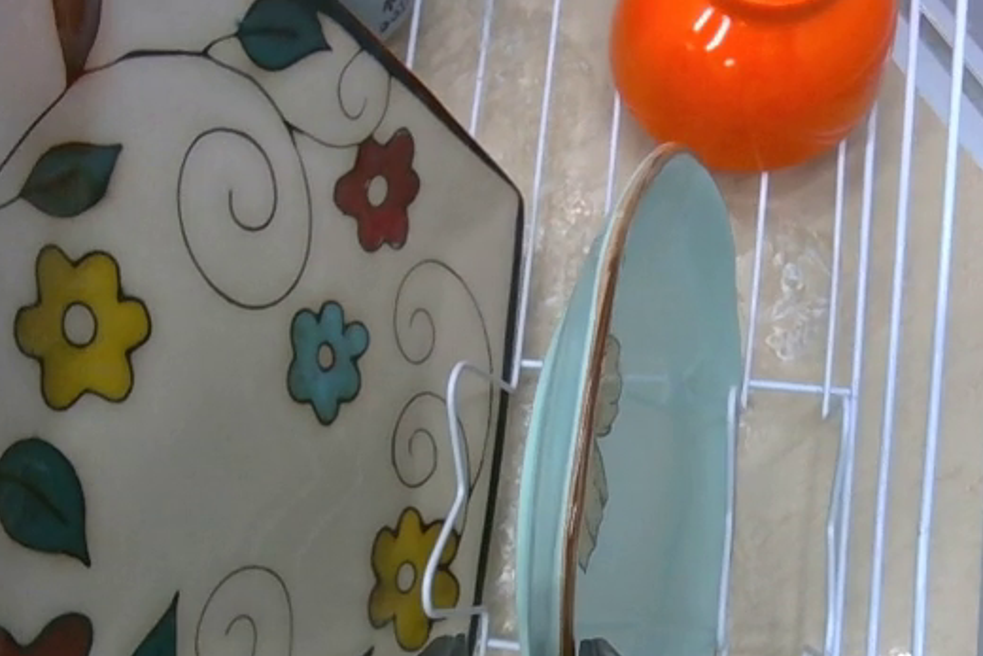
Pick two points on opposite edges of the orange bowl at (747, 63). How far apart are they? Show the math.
True size: about 9.8 cm
Opposite edges: (615, 79), (878, 79)
Size in the image = 878 - 615 = 263 px
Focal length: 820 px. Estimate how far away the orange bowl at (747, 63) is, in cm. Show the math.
Distance = focal length * true size / size in the image = 820 * 9.8 / 263 = 30.6 cm
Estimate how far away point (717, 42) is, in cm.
28.5
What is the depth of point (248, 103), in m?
0.20
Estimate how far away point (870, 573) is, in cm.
32.6
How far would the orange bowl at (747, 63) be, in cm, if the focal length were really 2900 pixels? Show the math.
Distance = focal length * true size / size in the image = 2900 * 9.8 / 263 = 108.1 cm
